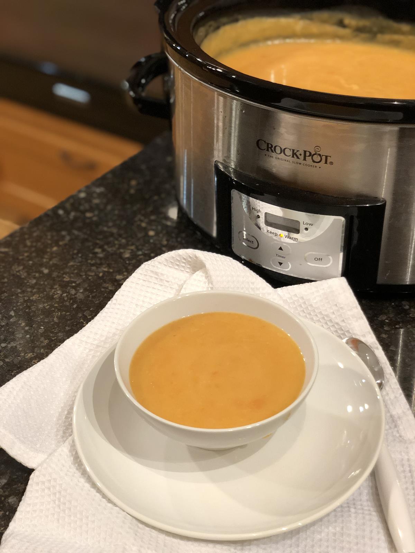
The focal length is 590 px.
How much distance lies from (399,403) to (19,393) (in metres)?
0.37

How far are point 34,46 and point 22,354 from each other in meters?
1.23

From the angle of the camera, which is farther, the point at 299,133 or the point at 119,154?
the point at 119,154

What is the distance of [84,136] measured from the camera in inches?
61.8

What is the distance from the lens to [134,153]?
1.53 m

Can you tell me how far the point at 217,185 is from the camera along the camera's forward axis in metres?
0.72

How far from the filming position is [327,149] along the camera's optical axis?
60cm

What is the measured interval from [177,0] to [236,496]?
62 cm

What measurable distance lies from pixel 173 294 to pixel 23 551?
314 mm

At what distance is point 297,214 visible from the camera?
0.65 metres

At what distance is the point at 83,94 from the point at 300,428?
1276 mm

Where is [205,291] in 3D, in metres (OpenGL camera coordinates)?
(0.00, -0.01, -0.57)

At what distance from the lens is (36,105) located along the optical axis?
5.32 feet

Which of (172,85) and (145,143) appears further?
(145,143)

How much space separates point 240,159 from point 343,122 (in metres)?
0.14

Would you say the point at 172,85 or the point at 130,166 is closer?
the point at 172,85

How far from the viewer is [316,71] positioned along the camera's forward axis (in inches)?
33.1

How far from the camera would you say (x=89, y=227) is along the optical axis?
2.93 feet

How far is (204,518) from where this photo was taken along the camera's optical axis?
461mm

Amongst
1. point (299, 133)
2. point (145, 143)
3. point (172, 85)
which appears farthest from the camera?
point (145, 143)

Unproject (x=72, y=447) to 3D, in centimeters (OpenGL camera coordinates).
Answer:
(-12, -15, -52)

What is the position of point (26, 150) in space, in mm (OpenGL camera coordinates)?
(-513, 359, -1662)

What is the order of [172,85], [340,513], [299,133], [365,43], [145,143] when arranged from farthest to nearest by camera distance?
[145,143], [365,43], [172,85], [299,133], [340,513]
